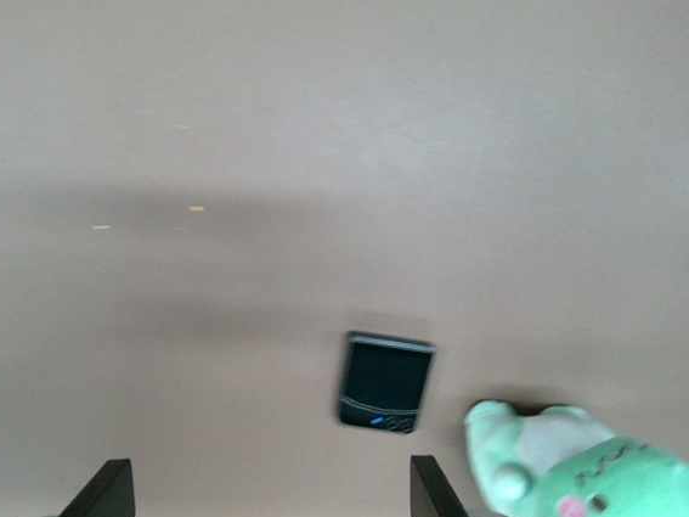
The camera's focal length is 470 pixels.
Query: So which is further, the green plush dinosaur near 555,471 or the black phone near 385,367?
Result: the black phone
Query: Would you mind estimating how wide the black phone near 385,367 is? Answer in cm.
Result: about 7.0 cm
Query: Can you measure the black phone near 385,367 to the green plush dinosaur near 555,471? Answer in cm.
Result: about 14.6 cm
